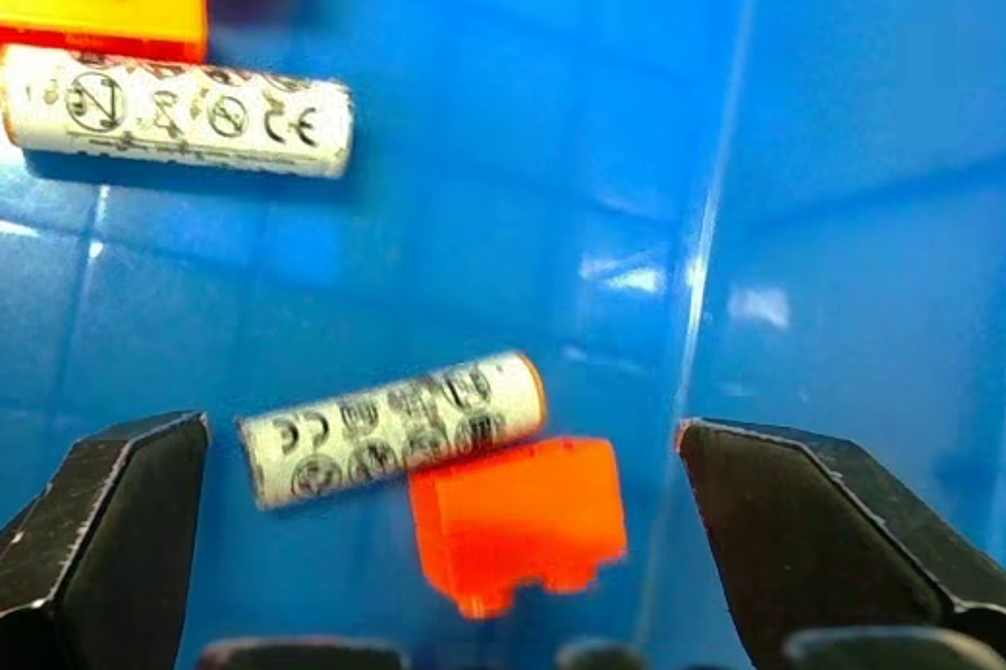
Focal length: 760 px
right or left: where does the small orange plastic building brick at [528, 514] have to go to get to the white battery?
A) left B) right
A)
Tell me whether the small orange plastic building brick at [528, 514] needs to go down or up in the image to reach the white battery.
A) down B) up
B)
Is the small orange plastic building brick at [528, 514] skinnier than 3 centimetres?
A) No B) Yes
B)
Is the white battery under 3.1 centimetres across?
A) Yes B) No
A)
